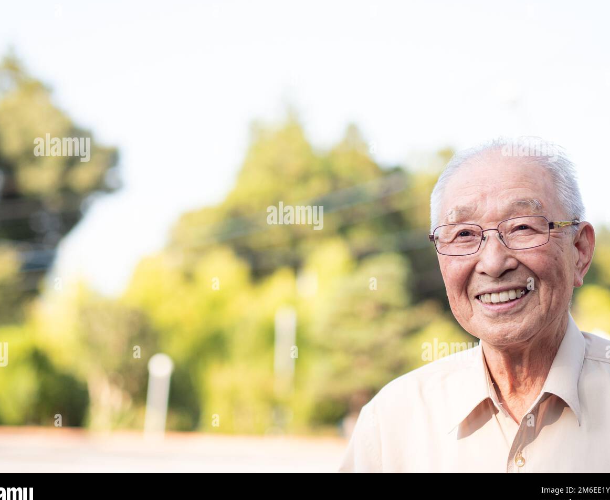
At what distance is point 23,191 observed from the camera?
14.4 m

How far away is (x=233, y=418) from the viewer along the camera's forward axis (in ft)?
35.5

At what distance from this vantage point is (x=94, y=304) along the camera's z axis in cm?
1100

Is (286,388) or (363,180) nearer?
(286,388)

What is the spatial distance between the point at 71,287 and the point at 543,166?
38.0ft

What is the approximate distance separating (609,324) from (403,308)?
3266 mm

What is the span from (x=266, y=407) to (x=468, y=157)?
10120 millimetres

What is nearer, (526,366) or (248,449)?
(526,366)

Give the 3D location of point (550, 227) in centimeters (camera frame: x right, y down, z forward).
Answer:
(37, -3, 100)

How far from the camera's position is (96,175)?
1407cm

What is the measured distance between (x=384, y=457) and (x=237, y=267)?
11505 mm

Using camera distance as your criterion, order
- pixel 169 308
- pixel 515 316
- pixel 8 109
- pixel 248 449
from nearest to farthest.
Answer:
pixel 515 316 → pixel 248 449 → pixel 169 308 → pixel 8 109

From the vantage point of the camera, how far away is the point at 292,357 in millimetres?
11071

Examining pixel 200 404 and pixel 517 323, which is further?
pixel 200 404

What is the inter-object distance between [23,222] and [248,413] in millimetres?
7261

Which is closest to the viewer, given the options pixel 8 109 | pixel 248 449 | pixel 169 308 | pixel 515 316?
pixel 515 316

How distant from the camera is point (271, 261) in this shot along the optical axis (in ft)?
44.1

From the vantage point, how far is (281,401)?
10812 mm

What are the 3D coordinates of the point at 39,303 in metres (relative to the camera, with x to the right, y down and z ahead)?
(-5.13, 1.03, 12.64)

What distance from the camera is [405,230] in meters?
13.2

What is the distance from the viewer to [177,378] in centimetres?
1154

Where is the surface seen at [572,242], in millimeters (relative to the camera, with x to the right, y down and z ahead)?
(418, -11, 1037)

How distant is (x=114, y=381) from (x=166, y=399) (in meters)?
0.96
